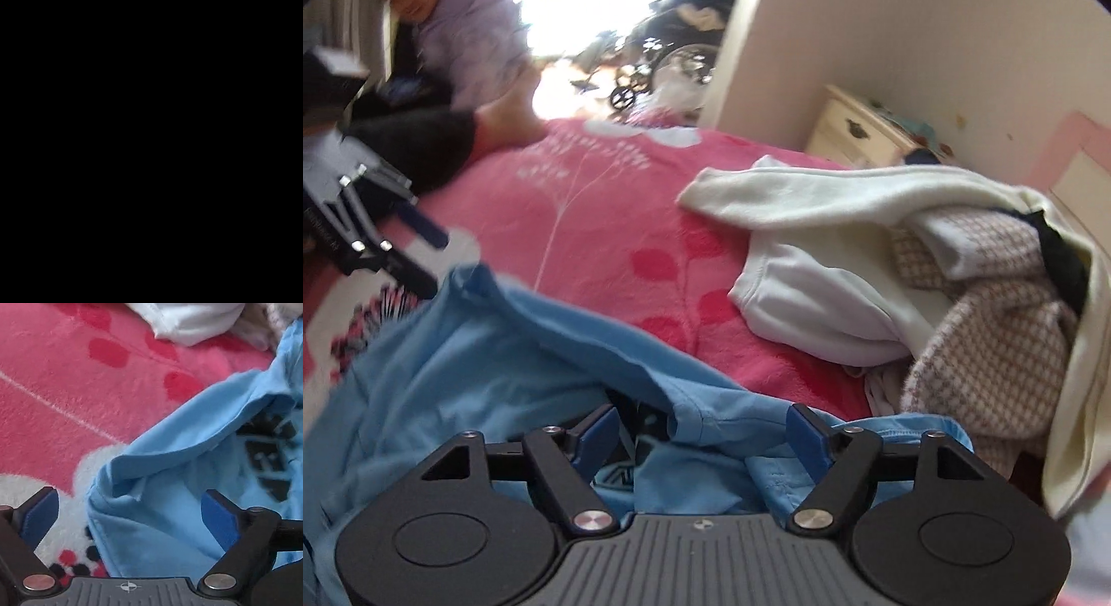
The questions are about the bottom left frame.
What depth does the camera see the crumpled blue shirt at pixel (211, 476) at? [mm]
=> About 238 millimetres from the camera.
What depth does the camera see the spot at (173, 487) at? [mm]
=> About 214 millimetres from the camera.
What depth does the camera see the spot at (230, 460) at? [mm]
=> About 257 millimetres from the camera.
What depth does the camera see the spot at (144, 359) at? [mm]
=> About 302 millimetres from the camera.
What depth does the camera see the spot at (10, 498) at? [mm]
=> About 175 millimetres from the camera.
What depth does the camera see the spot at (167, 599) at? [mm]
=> About 60 millimetres from the camera.
